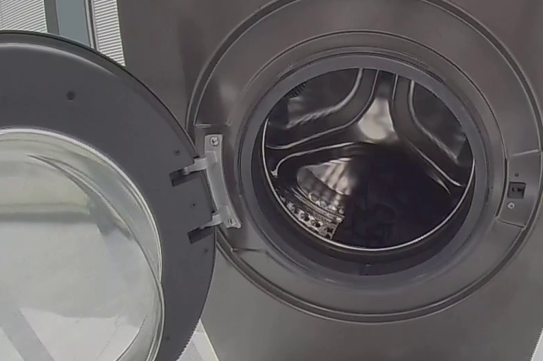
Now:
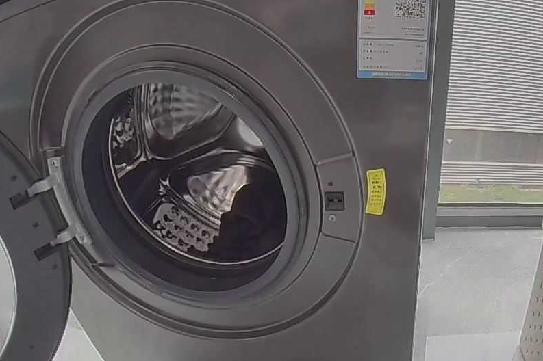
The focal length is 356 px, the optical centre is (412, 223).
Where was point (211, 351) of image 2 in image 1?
[341, 336]
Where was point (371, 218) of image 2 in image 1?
out of view
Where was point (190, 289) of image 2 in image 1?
[346, 274]
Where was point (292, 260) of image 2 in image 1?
[464, 244]
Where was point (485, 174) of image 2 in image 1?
out of view
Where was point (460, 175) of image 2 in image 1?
hidden
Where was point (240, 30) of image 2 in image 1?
[465, 31]
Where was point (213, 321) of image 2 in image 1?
[362, 306]
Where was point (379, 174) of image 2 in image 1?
out of view
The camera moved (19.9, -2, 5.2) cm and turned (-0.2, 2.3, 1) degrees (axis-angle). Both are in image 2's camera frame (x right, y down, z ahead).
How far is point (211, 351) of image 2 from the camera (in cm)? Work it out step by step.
Same point in image 1: (341, 336)
Lens distortion: too large to triangulate
Depth ≈ 50.1 cm
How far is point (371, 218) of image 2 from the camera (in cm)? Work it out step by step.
Same point in image 1: out of view, so can't triangulate
Depth ≈ 39.8 cm
